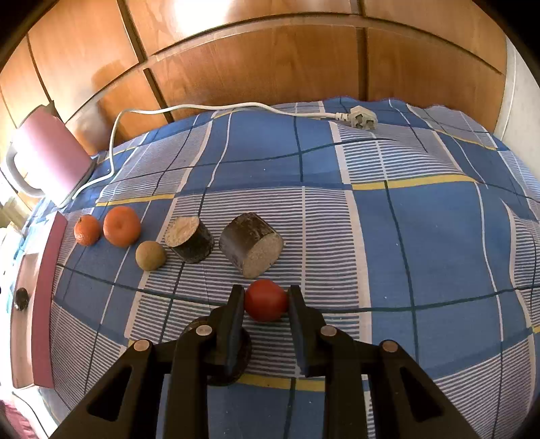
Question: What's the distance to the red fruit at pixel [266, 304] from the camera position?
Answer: 11.0 centimetres

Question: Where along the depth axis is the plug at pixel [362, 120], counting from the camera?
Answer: 20.6 centimetres

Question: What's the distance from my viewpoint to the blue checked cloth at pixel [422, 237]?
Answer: 13.0 centimetres

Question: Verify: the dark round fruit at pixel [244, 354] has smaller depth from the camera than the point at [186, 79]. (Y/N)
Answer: Y

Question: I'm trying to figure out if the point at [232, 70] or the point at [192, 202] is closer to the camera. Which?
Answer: The point at [192, 202]

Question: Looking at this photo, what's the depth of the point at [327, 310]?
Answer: 11.8 centimetres

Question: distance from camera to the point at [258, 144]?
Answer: 22.4 centimetres

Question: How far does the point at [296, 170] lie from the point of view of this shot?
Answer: 19.4 centimetres

